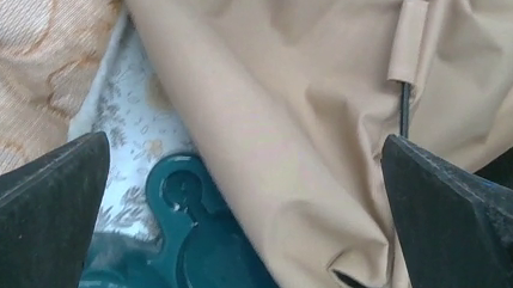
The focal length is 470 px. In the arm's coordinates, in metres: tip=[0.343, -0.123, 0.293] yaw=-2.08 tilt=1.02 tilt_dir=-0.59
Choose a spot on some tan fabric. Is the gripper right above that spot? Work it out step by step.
Tan fabric: at (266, 30)
Where the gripper would land: (215, 150)
Offset right in the picture ≈ 0.046 m
Offset up in the picture ≈ 0.104 m
Picture right, in the arm's axes = (cos(yaw), sin(yaw)) = (cos(-2.08), sin(-2.08)) = (-0.487, -0.873)
Picture up, in the arm's axes = (-sin(yaw), cos(yaw)) = (0.873, -0.487)
Move = offset right * picture right + offset up * picture up = 0.046 * (-0.487, -0.873) + 0.104 * (0.873, -0.487) = (0.068, -0.091) m
New position = tip + move = (0.343, -0.123) + (0.068, -0.091) = (0.411, -0.214) m
Distance to move = sqrt(0.068^2 + (-0.091)^2) = 0.114 m
Lined up (within 0.02 m)? 0.114 >= 0.02, so no
